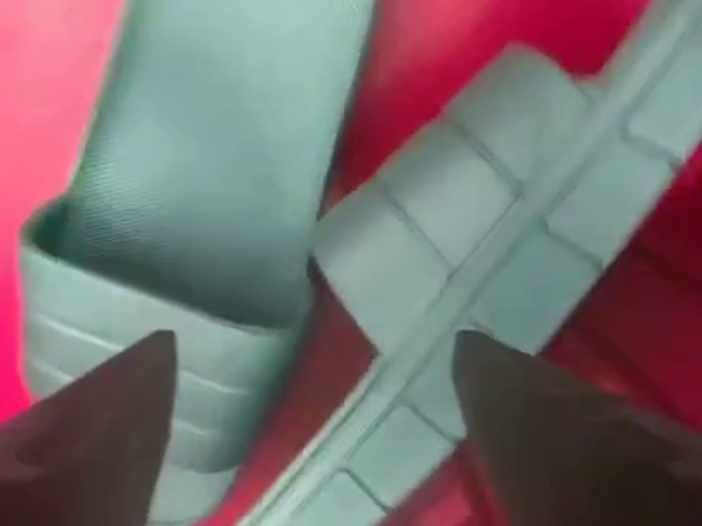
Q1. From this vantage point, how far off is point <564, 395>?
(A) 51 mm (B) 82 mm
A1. B

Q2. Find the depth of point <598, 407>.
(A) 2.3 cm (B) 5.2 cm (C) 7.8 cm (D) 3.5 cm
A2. C

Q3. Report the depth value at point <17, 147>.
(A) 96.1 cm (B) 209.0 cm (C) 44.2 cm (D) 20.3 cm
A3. D

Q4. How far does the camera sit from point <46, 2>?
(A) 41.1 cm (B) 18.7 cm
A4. B

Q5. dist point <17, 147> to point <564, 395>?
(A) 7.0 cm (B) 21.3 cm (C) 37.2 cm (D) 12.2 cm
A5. B

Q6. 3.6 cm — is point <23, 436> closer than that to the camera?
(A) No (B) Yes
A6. A

